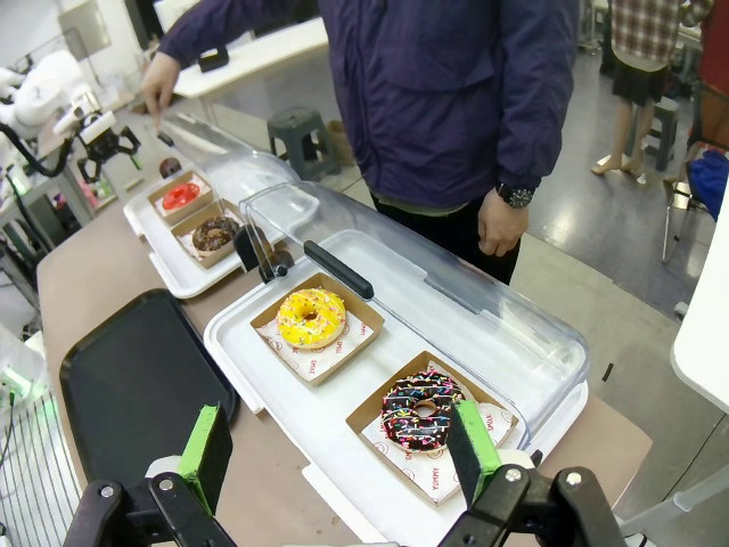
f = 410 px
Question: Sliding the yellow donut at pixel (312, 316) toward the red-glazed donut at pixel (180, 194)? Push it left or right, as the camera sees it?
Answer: left

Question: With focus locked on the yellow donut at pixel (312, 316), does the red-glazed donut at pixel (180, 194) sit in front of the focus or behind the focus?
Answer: behind the focus

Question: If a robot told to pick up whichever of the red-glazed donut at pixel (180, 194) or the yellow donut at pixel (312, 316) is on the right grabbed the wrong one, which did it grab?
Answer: the red-glazed donut

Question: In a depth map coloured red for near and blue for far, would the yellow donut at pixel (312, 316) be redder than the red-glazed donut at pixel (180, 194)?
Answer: yes

